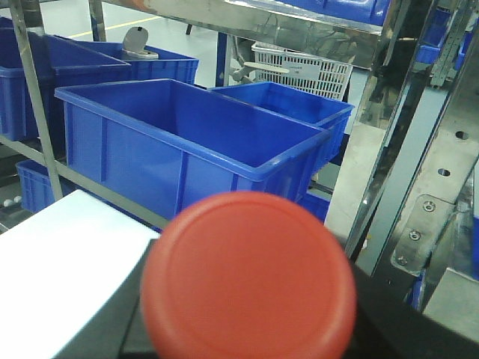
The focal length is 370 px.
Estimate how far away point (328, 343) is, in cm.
6.5
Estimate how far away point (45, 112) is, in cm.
77.0
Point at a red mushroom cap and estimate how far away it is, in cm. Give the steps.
Position in the image: (248, 277)
Endpoints: (143, 275), (352, 275)
Apparent span = 352 - 143 = 209 px
Real span ≈ 4.3 cm
Distance from the camera = focal length · real span / apparent span = 370 · 4.3 / 209 = 7.6 cm
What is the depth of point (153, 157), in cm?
63.8
